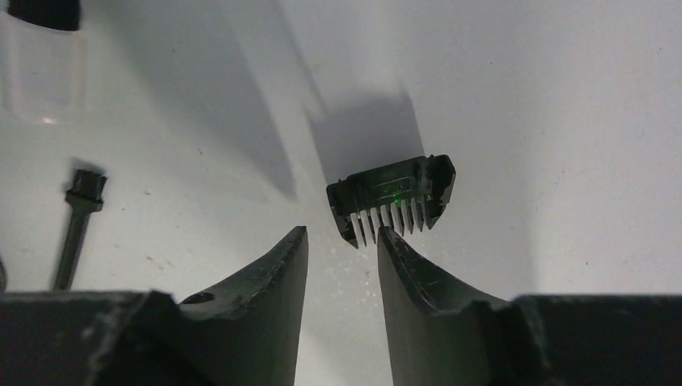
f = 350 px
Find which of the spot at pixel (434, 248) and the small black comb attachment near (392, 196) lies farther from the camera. the spot at pixel (434, 248)
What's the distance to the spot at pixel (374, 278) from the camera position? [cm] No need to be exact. roughly 19 cm
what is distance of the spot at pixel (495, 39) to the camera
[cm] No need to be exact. roughly 13 cm
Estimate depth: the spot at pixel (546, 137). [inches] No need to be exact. roughly 6 in
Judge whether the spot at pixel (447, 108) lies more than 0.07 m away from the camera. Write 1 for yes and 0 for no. 1
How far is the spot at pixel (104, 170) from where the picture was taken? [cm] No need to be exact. roughly 14 cm
